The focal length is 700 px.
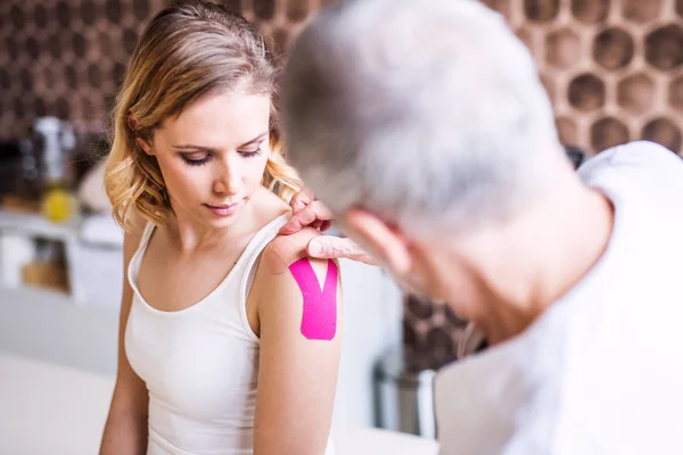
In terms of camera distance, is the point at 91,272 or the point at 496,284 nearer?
the point at 496,284

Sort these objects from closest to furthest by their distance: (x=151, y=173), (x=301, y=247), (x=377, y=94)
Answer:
(x=377, y=94)
(x=301, y=247)
(x=151, y=173)

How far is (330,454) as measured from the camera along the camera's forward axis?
1.21 m

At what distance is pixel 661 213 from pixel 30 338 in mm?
2995

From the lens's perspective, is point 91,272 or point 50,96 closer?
point 91,272

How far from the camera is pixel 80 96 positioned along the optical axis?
3.34m

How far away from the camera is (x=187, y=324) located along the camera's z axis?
111 cm

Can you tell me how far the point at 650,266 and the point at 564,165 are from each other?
0.42 ft

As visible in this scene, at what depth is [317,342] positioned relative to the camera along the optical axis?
3.26 ft

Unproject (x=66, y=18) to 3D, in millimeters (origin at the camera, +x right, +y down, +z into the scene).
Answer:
(-1292, -981, 3303)

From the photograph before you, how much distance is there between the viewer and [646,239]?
0.68 metres

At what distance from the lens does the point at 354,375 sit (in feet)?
8.41

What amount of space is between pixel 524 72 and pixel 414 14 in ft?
0.35

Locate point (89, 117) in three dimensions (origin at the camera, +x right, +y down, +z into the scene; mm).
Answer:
(-1182, -515, 3295)

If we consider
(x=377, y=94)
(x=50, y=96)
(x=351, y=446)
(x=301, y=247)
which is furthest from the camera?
(x=50, y=96)

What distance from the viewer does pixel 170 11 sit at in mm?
1034

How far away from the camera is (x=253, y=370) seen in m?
1.08

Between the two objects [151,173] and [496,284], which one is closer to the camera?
[496,284]

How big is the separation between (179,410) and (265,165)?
0.42 m

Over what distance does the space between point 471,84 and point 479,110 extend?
0.02 meters

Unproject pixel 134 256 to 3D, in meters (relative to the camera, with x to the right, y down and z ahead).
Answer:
(-0.38, 0.05, 1.28)

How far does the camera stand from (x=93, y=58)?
3.26 meters

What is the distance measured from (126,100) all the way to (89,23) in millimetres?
2422
